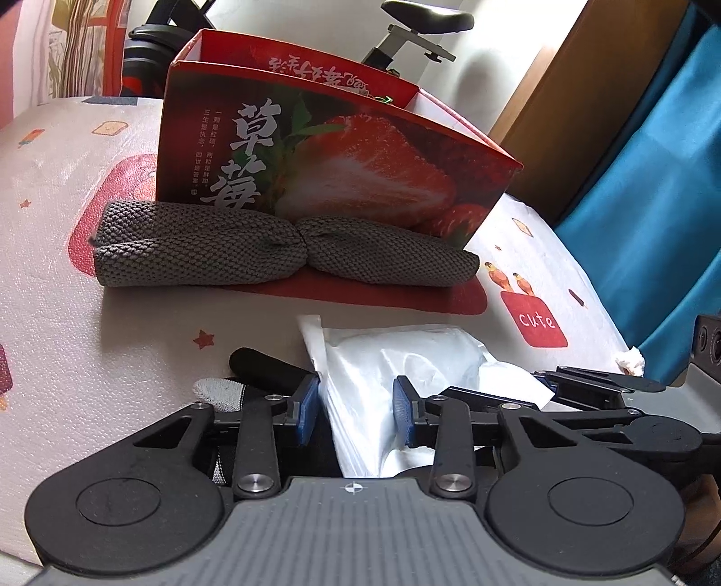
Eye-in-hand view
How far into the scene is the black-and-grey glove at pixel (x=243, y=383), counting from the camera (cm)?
About 18 centimetres.
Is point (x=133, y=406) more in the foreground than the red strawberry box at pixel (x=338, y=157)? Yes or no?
Yes.
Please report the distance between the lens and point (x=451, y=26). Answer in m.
About 0.60 metres.
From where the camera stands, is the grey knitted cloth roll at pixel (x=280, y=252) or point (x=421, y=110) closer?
The grey knitted cloth roll at pixel (x=280, y=252).
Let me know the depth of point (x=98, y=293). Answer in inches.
About 7 inches.
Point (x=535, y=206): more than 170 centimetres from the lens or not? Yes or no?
No.
